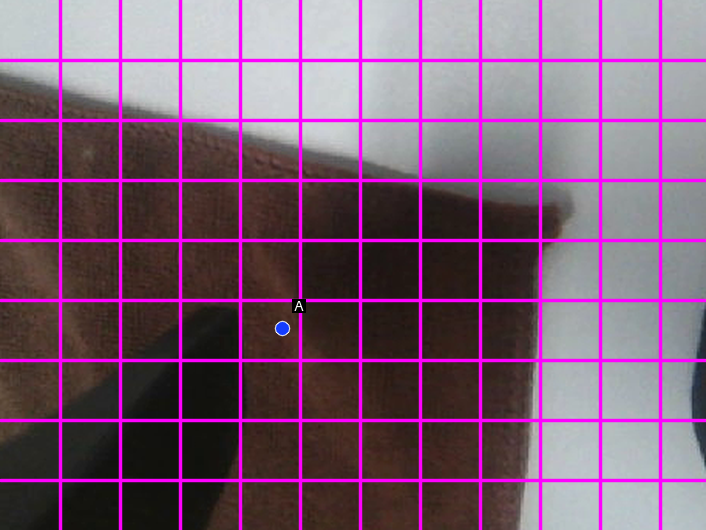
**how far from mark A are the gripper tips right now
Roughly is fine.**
39 mm.

